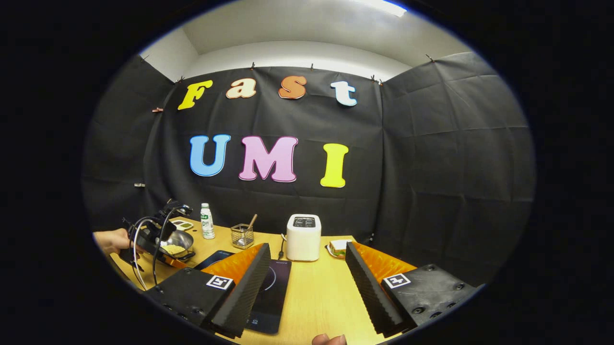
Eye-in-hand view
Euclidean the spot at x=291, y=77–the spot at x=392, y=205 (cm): 132
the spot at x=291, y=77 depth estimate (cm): 98
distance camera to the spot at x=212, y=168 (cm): 88
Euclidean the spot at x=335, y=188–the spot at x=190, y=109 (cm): 132
